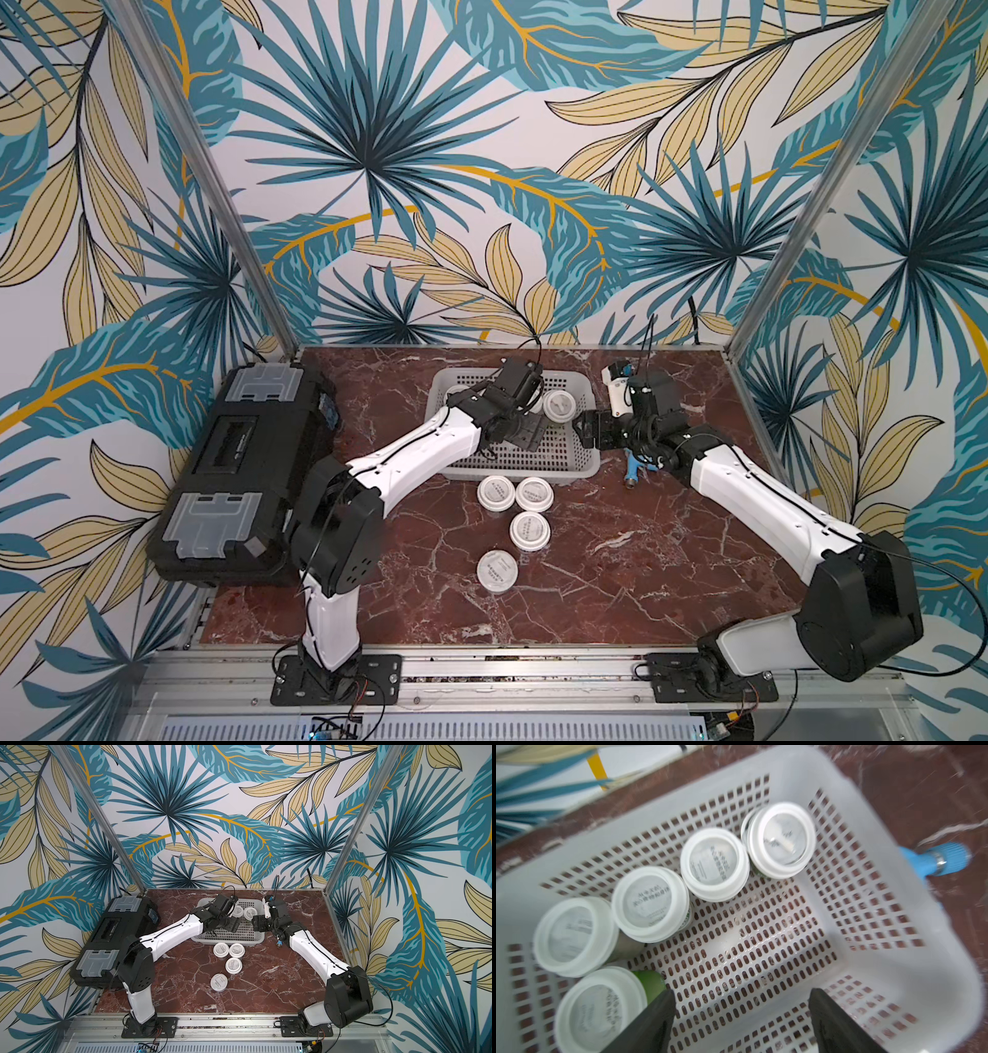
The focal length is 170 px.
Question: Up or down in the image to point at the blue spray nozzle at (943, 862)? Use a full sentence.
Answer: Judging by the wrist camera, the tool tip reaches alignment with the blue spray nozzle at (943, 862) by moving up.

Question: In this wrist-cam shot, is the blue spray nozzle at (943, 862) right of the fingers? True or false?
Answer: True

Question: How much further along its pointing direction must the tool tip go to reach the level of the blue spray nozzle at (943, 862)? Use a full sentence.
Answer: Along where the gripper points, the separation between its tips and the blue spray nozzle at (943, 862) is 15.3 cm.

